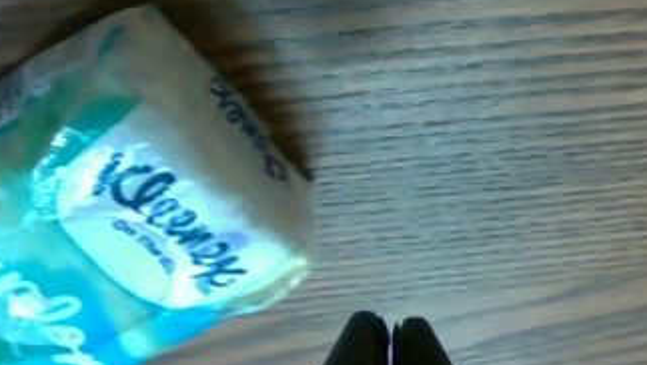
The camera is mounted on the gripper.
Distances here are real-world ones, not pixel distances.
| straight-line distance point 1,221 to point 515,335 | 4.8 inches |
| point 465,283 minus point 153,49 depth | 2.2 inches |
| line length point 319,277 to point 455,283 | 1.3 inches |
